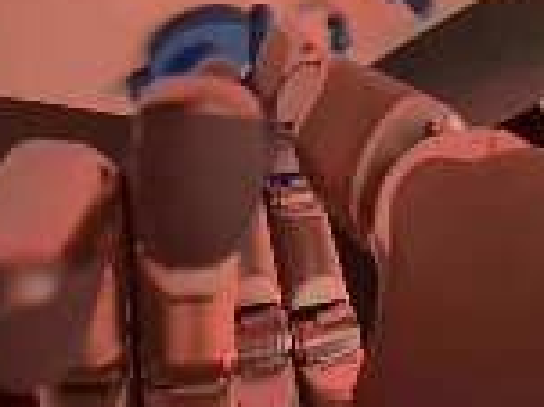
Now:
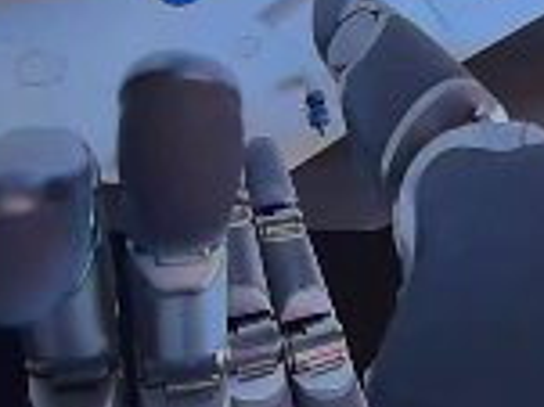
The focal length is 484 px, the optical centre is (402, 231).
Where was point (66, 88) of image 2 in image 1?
out of view
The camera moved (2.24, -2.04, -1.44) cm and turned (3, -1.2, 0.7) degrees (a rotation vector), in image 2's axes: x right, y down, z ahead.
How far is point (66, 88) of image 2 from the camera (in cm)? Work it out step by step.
In image 1: out of view, so can't triangulate
Estimated depth ≈ 18.9 cm
